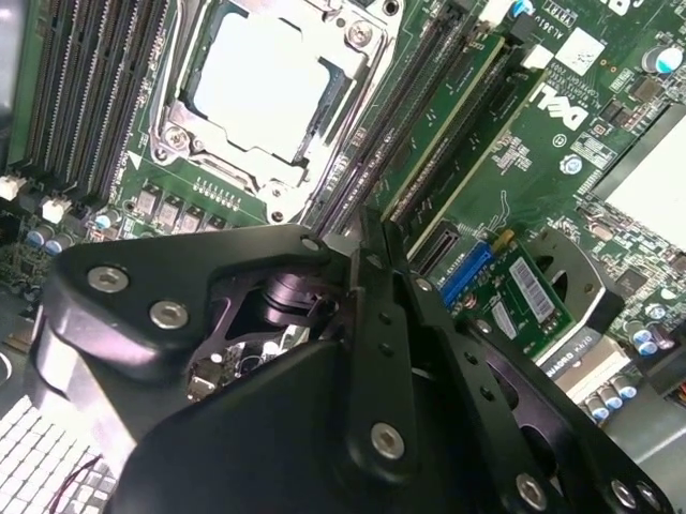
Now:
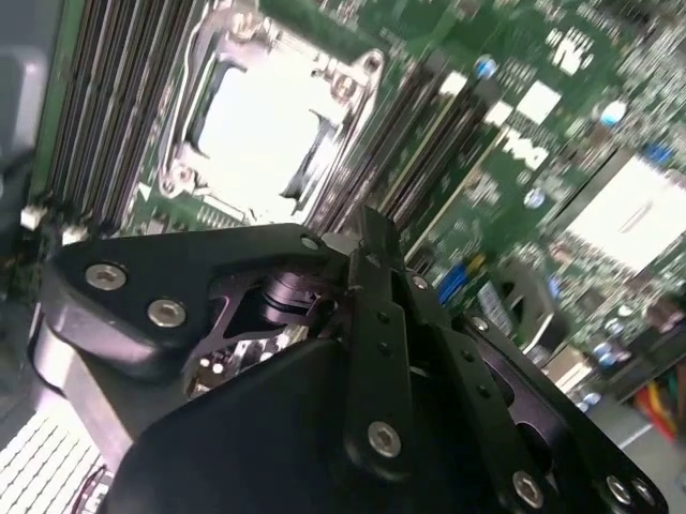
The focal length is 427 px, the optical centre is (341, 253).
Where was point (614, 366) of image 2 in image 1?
[655, 356]
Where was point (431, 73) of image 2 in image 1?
[459, 15]
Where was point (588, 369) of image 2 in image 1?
[625, 360]
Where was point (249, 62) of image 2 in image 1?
[250, 5]
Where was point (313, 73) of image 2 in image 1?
[325, 15]
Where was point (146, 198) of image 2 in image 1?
[136, 167]
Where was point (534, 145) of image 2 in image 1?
[572, 102]
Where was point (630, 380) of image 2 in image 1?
[671, 373]
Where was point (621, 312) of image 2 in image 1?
[663, 295]
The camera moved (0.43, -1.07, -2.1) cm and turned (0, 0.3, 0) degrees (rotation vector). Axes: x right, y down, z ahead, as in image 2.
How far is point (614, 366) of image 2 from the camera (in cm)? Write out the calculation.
Match in image 1: (655, 356)
Lens distortion: small
With the camera's turn undone = (655, 356) rotated by (0, -0.3, 0) degrees = (652, 356)
Disparity in x = 652 - 614 = 38 px
Pixels from centre = 652 - 341 = 311 px
Depth = (focal length * move right - pixels from centre * move ahead) / disparity = (427 * 0.43 - 311 * (-2.1)) / 38 = (183.61 - (-653.1)) / 38 = 836.71 / 38 = 22.0 cm
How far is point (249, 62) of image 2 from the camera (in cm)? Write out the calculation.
Match in image 1: (250, 5)
Lens distortion: small
With the camera's turn undone = (250, 5) rotated by (0, -0.3, 0) degrees = (248, 5)
Disparity in y = 5 - 62 = -57 px
Pixels from centre = 5 - 253 = -248 px
Depth = (focal length * move down - pixels from centre * move ahead) / disparity = (427 * (-1.07) - (-248) * (-2.1)) / (-57) = (-456.89 - 520.8) / (-57) = -977.69 / (-57) = 17.2 cm
